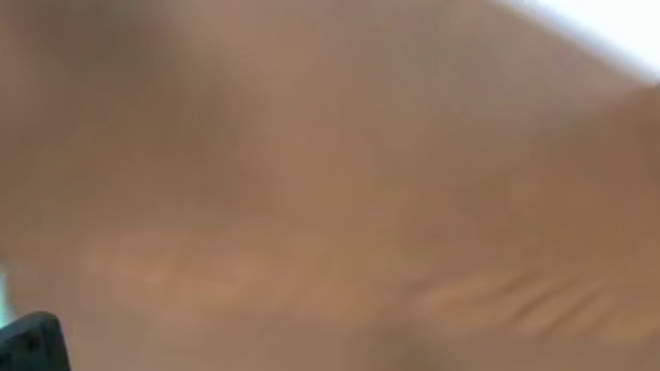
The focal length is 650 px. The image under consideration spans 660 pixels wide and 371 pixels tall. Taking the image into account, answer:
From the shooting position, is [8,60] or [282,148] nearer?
[8,60]

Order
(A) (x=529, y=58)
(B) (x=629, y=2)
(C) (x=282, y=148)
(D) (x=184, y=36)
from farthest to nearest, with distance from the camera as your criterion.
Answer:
(B) (x=629, y=2) → (A) (x=529, y=58) → (C) (x=282, y=148) → (D) (x=184, y=36)

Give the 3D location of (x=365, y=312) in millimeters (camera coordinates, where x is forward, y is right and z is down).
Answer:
(419, 24, 79)

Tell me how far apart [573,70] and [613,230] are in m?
0.169

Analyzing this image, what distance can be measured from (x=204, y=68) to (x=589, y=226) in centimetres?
40.7

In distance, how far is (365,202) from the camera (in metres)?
0.439

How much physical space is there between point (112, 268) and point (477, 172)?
0.991ft

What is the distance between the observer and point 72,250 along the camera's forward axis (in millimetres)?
316

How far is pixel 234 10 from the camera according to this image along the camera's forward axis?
0.404 m

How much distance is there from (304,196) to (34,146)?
0.515ft

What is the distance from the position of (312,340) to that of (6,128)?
0.652ft

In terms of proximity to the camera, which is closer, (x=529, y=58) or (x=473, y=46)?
(x=473, y=46)

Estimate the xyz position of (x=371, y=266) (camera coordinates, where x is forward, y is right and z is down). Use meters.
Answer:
(0.429, 0.028, 0.052)

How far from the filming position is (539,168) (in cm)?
58.0

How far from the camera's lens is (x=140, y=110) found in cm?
35.2

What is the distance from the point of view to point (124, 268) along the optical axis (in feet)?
1.082

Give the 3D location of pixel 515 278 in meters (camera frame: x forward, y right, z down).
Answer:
(0.520, 0.149, 0.074)

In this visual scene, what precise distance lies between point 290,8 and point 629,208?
438mm

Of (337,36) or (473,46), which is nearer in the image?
(337,36)

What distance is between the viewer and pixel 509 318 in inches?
19.91

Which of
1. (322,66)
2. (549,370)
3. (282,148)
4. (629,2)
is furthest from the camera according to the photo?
(629,2)

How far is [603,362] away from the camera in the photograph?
57.1cm

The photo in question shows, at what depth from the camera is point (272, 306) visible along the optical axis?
1.237ft
